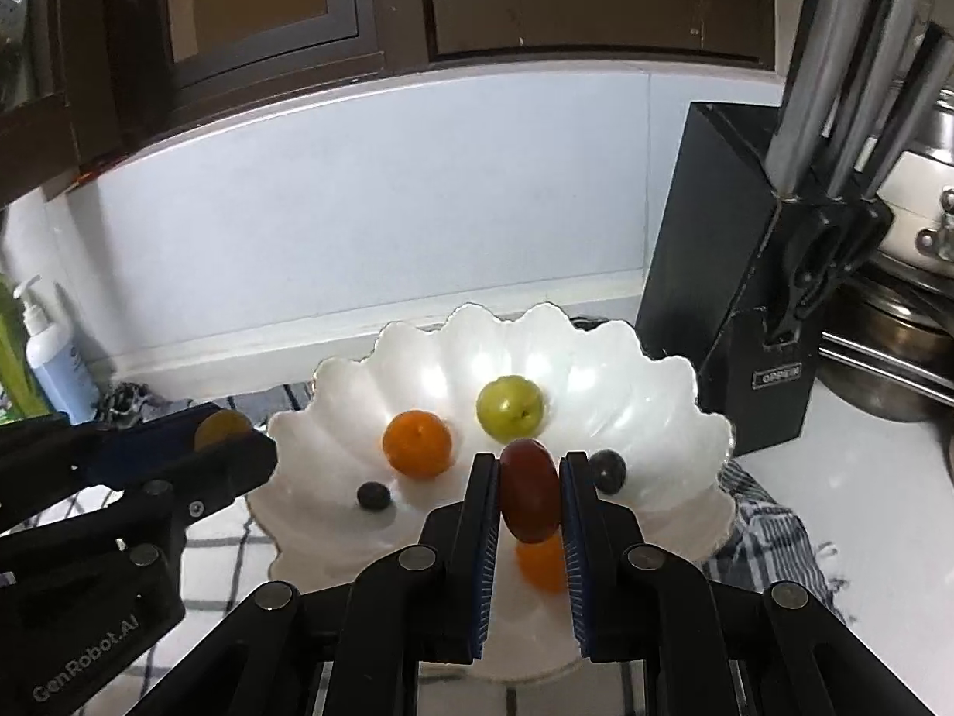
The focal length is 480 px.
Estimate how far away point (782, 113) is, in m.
0.18
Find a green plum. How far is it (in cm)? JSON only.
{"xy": [511, 401], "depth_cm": 32.2}
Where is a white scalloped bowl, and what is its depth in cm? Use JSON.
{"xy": [605, 394], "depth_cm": 34.5}
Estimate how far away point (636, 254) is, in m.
0.44
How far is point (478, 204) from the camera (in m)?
0.39
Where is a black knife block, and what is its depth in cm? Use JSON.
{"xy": [717, 292], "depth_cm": 27.7}
